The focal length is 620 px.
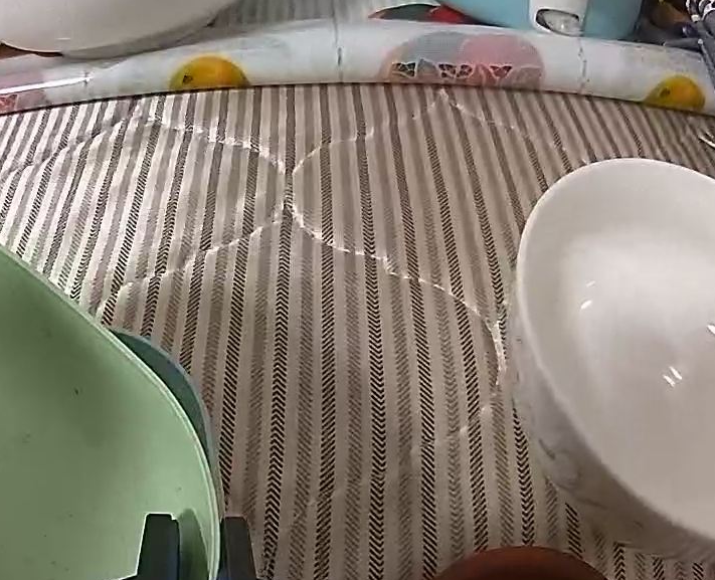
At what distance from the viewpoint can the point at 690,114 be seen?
308mm

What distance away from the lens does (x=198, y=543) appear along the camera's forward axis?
100 millimetres

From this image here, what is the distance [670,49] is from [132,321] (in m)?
0.31

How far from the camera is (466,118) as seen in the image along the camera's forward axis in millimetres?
286

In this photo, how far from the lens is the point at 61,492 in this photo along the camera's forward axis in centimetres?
12.3

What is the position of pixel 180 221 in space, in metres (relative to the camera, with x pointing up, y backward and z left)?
(0.028, -0.240, 0.070)

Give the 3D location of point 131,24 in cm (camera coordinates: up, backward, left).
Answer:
(13.2, -26.6, 10.1)

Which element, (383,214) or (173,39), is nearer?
(383,214)

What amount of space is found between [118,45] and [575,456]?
0.27 meters

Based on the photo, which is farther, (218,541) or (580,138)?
(580,138)

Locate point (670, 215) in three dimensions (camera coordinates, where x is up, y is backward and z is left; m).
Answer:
(0.028, -0.190, -0.107)

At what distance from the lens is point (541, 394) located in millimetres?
139

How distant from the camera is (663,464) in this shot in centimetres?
18.8

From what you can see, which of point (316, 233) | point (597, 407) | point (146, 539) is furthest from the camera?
point (316, 233)

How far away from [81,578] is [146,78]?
0.24 meters

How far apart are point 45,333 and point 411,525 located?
0.380ft

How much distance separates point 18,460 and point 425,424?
0.399 ft

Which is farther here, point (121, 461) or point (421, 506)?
point (421, 506)

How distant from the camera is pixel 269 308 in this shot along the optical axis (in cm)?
21.6

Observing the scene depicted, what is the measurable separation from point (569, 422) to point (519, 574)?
42 mm

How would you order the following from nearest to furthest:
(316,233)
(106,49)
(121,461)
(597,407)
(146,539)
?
(146,539) → (121,461) → (597,407) → (316,233) → (106,49)

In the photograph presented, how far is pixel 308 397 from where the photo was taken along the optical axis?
196 millimetres

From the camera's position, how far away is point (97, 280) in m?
0.22
